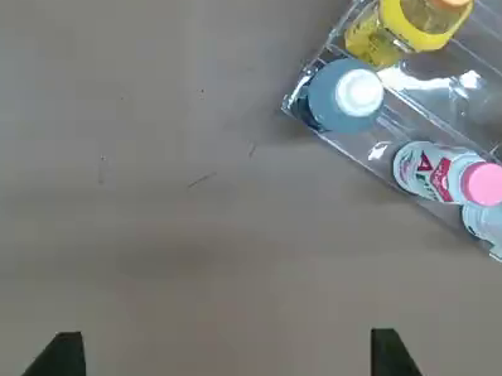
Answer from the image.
### Quick one: fingertip distance to the blue bottle at (342, 97), in cm? Number only.
28.4

### Report the distance the cap at (486, 179) lies ahead of the fingertips along the gripper's heading. Measure in cm. Number only.
28.3

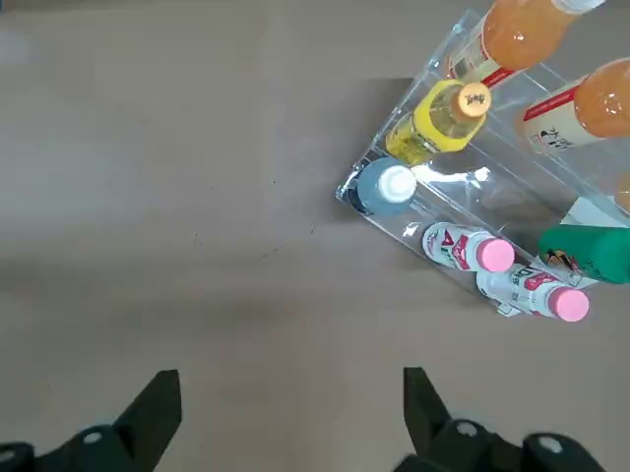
### Quick one: fingertip distance to the green bottle at (594, 251), in cm? Number only.
43.1

### Report the distance the blue bottle at (386, 184) lies ahead of the fingertips along the gripper's heading. Measure in cm. Number only.
26.3

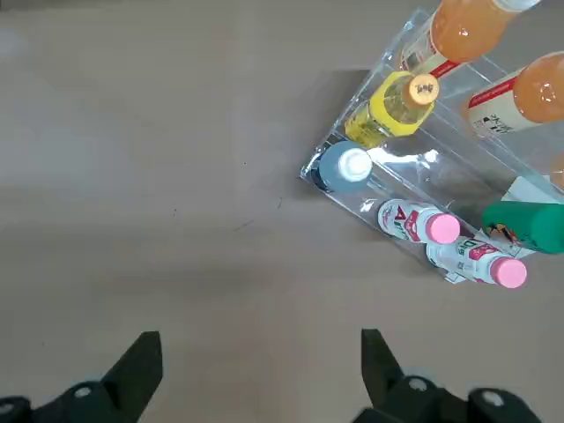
### Quick one: fingertip distance to the green bottle at (531, 225), in cm? Number only.
43.0

